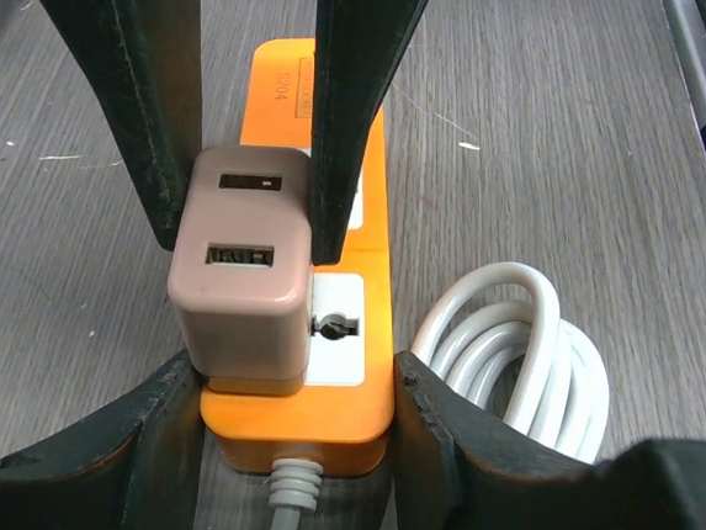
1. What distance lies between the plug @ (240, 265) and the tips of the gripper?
About 0.058 m.
